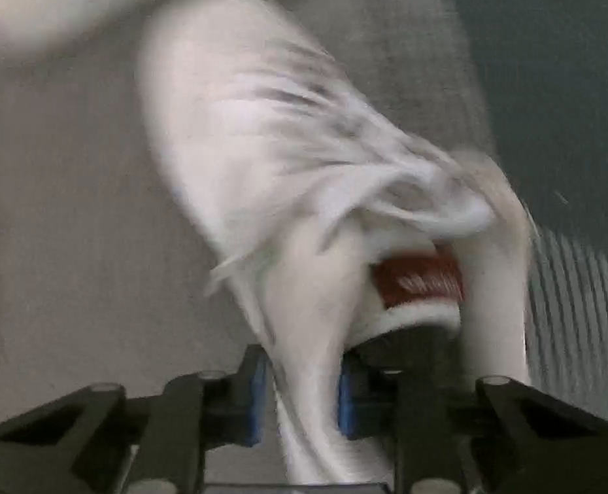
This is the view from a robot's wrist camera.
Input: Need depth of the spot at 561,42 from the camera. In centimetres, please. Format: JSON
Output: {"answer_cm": 31.3}
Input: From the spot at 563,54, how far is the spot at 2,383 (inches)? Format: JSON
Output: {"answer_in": 17.3}
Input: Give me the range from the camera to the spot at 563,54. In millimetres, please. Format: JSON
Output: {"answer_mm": 310}
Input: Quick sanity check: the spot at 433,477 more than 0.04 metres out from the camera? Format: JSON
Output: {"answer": true}
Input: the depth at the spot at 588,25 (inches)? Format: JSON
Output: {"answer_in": 12.6}
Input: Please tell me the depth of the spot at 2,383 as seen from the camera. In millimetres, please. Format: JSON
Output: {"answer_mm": 233}
